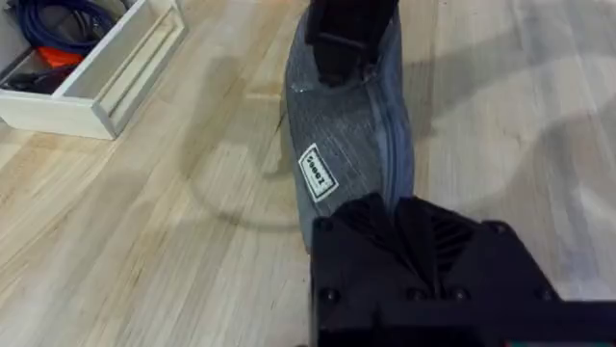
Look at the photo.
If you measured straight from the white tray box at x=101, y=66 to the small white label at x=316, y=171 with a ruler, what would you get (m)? Somewhere around 0.252 m.
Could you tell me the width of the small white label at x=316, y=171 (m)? Best guess: 0.018 m.
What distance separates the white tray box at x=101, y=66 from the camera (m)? About 0.339 m.
